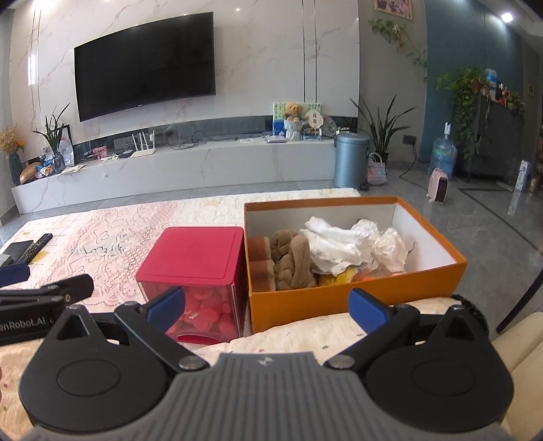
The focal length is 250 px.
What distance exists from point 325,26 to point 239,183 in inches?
56.95

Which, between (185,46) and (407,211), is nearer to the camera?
(407,211)

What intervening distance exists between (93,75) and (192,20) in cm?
86.7

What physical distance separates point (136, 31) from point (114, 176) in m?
1.14

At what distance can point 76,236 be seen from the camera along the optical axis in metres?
0.50

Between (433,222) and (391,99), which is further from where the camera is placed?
(391,99)

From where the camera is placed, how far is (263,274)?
304 mm

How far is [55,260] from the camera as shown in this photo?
1.367 feet

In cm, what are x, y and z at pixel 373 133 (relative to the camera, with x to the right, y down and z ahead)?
(86.1, -77.7, 184.0)

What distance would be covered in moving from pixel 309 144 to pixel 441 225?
1060 millimetres

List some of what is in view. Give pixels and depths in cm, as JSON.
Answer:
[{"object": "orange box", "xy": [317, 304], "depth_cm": 23.7}]

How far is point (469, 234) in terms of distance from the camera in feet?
3.88

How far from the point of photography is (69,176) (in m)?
1.58

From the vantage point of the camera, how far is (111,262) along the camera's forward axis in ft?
1.37

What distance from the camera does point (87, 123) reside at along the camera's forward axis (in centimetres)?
161.7

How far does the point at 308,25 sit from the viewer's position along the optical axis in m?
1.48

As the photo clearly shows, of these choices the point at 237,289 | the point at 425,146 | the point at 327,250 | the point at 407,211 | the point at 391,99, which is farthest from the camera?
the point at 425,146

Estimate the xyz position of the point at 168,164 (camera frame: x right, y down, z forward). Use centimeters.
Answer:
(-71.0, -46.3, 168.5)
